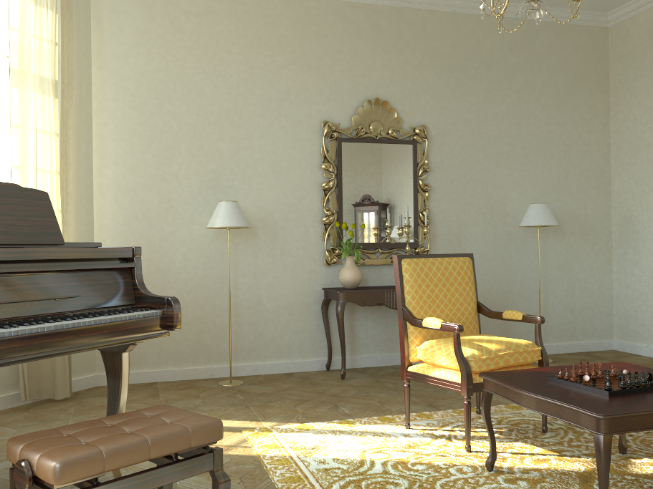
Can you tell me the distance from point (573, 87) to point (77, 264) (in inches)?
225

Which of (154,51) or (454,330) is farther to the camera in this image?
(154,51)

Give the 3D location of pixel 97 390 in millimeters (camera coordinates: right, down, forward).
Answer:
(-1882, 1200, 5177)

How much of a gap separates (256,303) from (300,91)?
6.60 ft

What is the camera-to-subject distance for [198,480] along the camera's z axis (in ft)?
10.2

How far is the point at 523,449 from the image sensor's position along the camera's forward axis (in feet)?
11.5

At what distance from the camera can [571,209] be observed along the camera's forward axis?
6783mm

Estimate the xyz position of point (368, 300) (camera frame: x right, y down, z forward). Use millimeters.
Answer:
(361, 486, 5529)

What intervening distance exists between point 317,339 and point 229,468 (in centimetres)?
271

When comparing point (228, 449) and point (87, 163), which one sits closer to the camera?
point (228, 449)

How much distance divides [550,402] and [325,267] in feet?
11.4

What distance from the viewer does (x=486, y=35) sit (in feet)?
21.3

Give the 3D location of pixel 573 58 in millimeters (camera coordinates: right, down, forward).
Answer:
(2627, -1981, 6813)

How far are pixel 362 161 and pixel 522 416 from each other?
2820 millimetres

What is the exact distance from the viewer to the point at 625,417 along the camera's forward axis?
94.7 inches

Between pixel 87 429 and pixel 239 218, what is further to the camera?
pixel 239 218

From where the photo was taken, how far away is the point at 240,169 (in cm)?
574

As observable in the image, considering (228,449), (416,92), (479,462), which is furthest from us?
(416,92)

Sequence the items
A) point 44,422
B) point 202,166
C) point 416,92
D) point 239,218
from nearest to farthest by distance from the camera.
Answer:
point 44,422, point 239,218, point 202,166, point 416,92

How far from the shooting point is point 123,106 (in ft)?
17.9

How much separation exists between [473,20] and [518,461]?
4656 mm

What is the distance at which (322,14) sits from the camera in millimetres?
5992

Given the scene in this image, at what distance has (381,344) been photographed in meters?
6.13
